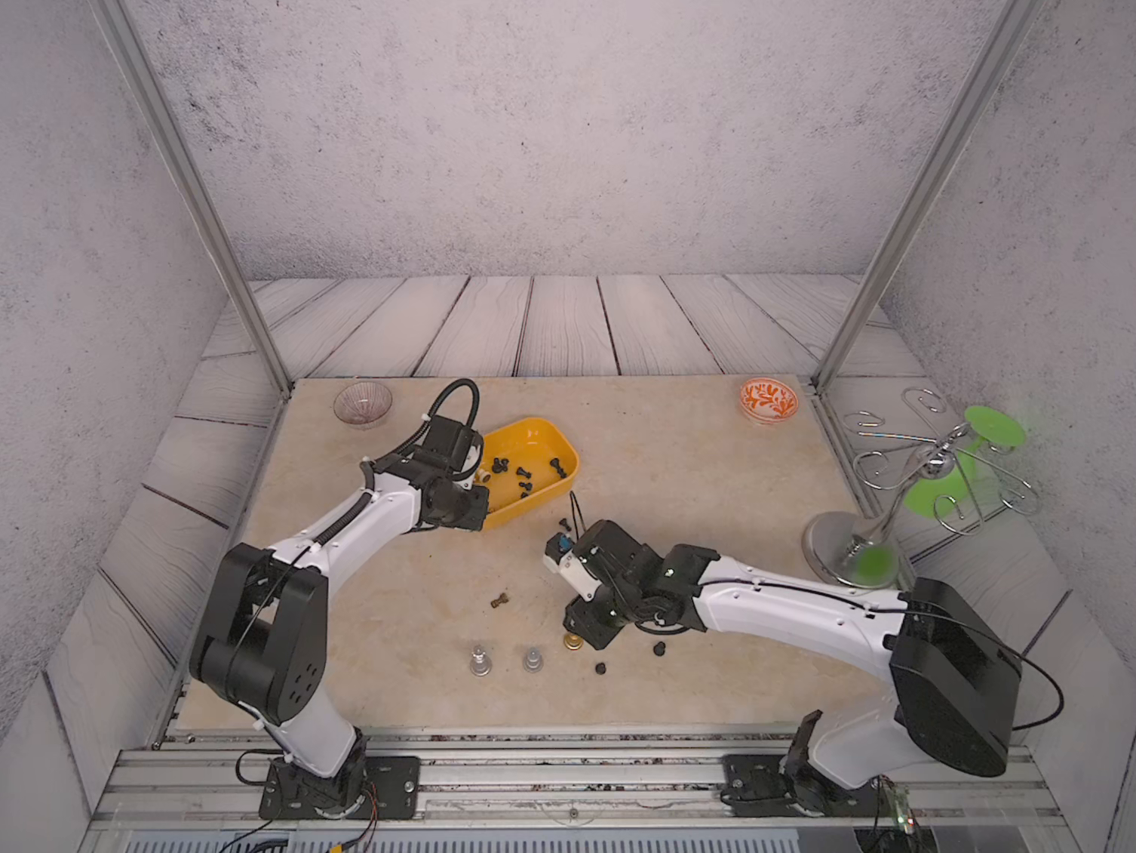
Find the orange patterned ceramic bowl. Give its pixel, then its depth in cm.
(769, 401), 116.6 cm
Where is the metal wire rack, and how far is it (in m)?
(928, 451), 0.754 m
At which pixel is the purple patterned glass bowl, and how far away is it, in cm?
(362, 402), 116.7 cm
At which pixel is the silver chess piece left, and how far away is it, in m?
(480, 666), 0.837 m
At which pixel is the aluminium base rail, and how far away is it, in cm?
(584, 777), 75.9 cm
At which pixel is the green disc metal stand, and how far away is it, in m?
(944, 492), 0.698 m
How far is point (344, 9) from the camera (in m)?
0.762
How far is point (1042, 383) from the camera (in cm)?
74.4
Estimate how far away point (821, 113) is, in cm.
86.4
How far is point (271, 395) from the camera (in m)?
1.246
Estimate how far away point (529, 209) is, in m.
0.985
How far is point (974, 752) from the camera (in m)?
0.430
